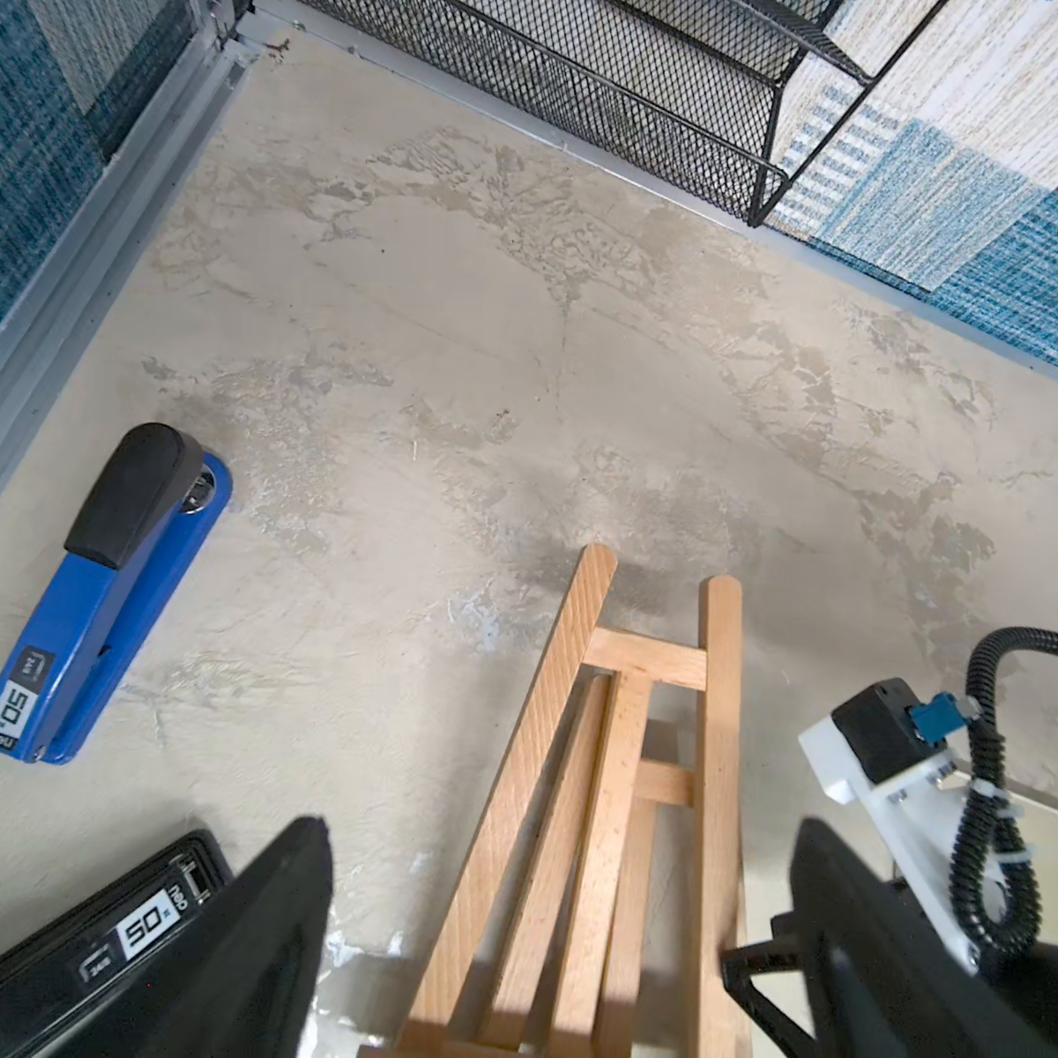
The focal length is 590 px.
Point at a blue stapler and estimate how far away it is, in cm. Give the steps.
Pixel: (163, 487)
Edge pixels: (56, 574), (149, 629)
Span in the image = sqrt((149 - 56)**2 + (629 - 574)**2) = 108 px
True span ~ 5.0 cm
Distance = focal length * true span / span in the image = 590 * 5.0 / 108 = 27.3 cm
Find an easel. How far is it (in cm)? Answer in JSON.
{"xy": [615, 787], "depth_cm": 29.4}
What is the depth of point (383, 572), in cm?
34.0
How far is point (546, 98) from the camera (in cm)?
46.7
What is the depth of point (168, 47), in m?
0.437
